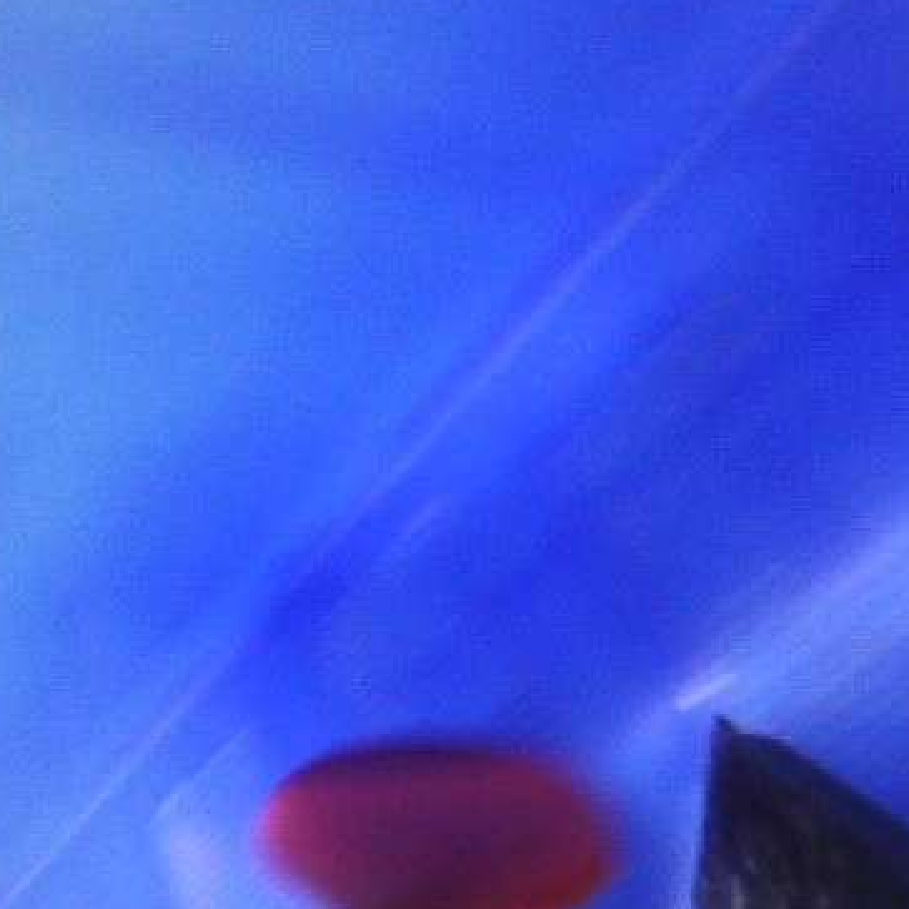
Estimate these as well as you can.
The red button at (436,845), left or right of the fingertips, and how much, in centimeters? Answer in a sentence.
The TCP must translate sideways to align with the red button at (436,845), by 1.3 centimeters to the right.
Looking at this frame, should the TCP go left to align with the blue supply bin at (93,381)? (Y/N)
Y
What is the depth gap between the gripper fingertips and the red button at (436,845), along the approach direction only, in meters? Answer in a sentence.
Depth-wise, along the approach, the red button at (436,845) lies in front of the fingers by 0.011 meters.
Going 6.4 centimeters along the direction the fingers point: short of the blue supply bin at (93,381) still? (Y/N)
N
